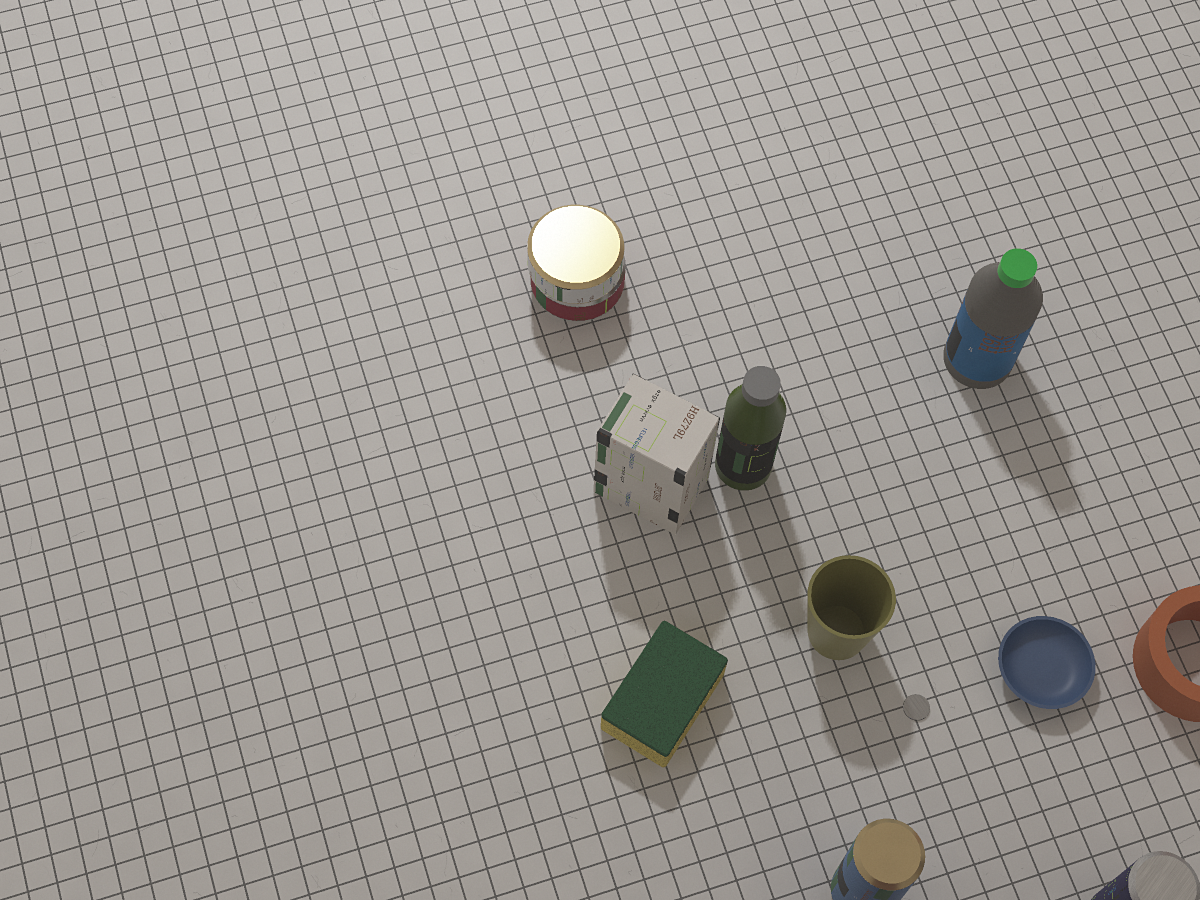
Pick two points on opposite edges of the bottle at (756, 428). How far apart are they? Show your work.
Physical size: about 4.8 cm
Edge pixels: (722, 422), (780, 433)
Apparent size = sqrt((780 - 722)^2 + (433 - 422)^2) = 59 px
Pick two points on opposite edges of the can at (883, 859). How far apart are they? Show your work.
Physical size: about 6.0 cm
Edge pixels: (843, 859), (924, 859)
Apparent size = 924 - 843 = 81 px
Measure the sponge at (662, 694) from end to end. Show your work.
Physical size: about 10.2 cm
Edge pixels: (629, 746), (697, 640)
Apparent size = sqrt((697 - 629)^2 + (746 - 640)^2) = 126 px
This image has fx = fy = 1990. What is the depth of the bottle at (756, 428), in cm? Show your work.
Depth = focal length * physical size / apparent size = 1990 * 4.8 / 59 = 161.9 cm
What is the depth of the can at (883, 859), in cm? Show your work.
Depth = focal length * physical size / apparent size = 1990 * 6.0 / 81 = 147.4 cm
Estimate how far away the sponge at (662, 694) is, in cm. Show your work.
Depth = focal length * physical size / apparent size = 1990 * 10.2 / 126 = 161.1 cm
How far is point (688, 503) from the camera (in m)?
1.682
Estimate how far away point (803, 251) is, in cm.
182.1
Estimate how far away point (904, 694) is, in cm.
165.0
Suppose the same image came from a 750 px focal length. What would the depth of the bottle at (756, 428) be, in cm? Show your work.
Depth = focal length * physical size / apparent size = 750 * 4.8 / 59 = 61.0 cm
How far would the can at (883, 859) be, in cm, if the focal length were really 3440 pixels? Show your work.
Depth = focal length * physical size / apparent size = 3440 * 6.0 / 81 = 254.8 cm
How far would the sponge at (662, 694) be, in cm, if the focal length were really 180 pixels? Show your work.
Depth = focal length * physical size / apparent size = 180 * 10.2 / 126 = 14.6 cm
